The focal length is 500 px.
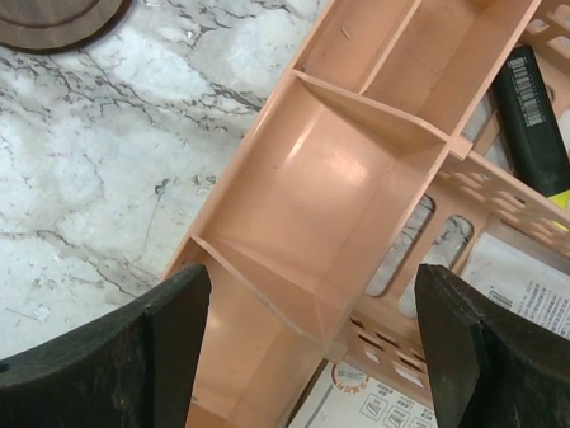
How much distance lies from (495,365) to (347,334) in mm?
113

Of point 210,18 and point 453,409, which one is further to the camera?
point 210,18

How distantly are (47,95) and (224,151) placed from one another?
3.37 inches

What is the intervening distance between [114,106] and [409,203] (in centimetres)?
15.5

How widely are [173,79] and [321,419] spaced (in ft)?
0.560

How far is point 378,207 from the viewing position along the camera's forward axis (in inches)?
7.95

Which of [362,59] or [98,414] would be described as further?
[362,59]

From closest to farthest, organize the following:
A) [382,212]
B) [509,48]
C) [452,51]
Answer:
[509,48], [382,212], [452,51]

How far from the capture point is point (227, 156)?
248 mm

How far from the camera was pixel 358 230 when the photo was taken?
0.706ft

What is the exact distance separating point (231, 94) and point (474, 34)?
0.116 m

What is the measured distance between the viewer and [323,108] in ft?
0.715

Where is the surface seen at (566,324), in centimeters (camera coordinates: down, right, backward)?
(5.4, 13.8, -23.2)

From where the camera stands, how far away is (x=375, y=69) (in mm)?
187

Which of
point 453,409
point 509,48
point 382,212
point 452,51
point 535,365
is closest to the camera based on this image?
point 535,365

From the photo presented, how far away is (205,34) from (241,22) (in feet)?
0.061

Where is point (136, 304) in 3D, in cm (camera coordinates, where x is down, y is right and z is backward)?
(1.9, -3.1, -11.0)

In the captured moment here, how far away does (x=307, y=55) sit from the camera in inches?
8.64

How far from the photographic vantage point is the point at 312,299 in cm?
21.9

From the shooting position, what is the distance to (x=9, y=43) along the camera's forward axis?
0.236 metres

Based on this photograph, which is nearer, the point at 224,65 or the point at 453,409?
the point at 453,409

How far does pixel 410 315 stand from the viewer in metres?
0.250

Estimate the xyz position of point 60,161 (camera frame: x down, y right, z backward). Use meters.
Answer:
(-0.025, -0.106, -0.247)
